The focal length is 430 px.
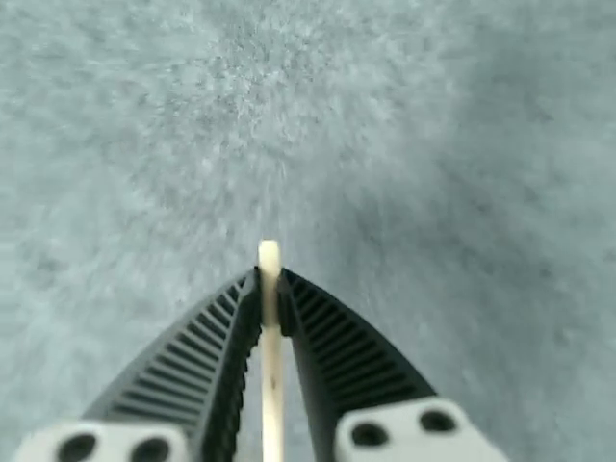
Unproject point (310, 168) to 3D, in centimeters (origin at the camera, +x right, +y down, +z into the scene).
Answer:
(0.1, -2.8, 18.5)

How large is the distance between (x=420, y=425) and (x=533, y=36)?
179mm

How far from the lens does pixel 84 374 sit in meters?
0.21

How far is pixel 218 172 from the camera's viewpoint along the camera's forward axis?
0.19 m

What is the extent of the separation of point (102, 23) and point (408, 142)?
0.450 ft

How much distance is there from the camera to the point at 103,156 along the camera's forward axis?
0.622 feet

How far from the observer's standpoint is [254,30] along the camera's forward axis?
180mm

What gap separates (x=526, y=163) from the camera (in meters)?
0.19

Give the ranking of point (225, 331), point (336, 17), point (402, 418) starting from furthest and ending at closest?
point (336, 17) → point (225, 331) → point (402, 418)

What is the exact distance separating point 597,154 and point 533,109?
34 millimetres

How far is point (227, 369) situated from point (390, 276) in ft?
0.37

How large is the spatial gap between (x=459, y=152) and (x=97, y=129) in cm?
15.5

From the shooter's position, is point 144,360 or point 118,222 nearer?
point 144,360

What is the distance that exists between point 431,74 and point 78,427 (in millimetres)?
174

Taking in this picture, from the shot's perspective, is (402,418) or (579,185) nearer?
(402,418)

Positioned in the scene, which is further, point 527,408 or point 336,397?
point 527,408

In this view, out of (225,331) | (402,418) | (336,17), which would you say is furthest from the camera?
(336,17)

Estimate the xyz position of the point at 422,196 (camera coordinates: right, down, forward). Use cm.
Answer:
(4.9, -1.7, 18.5)

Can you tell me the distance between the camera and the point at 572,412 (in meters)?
0.21

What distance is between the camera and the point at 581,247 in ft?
0.63

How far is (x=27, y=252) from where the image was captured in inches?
7.78

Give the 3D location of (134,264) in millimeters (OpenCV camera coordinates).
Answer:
(-79, 13, 199)

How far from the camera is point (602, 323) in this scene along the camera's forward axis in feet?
0.66
